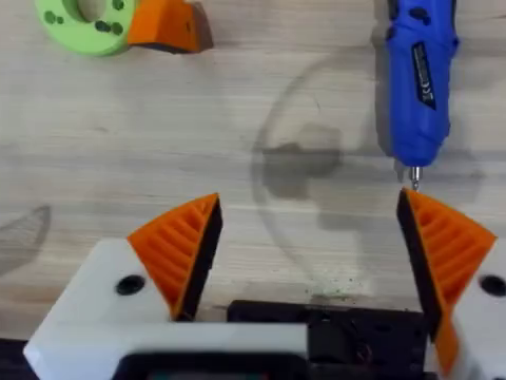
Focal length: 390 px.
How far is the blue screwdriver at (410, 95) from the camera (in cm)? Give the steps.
Actual size ~ 4.5 cm
Opposite edges: (389, 95), (448, 95)
Apparent size = 448 - 389 = 59 px
Distance from the camera = focal length * actual size / apparent size = 390 * 4.5 / 59 = 29.7 cm
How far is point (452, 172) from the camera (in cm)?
35.0
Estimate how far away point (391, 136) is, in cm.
32.0
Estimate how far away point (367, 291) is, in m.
0.385
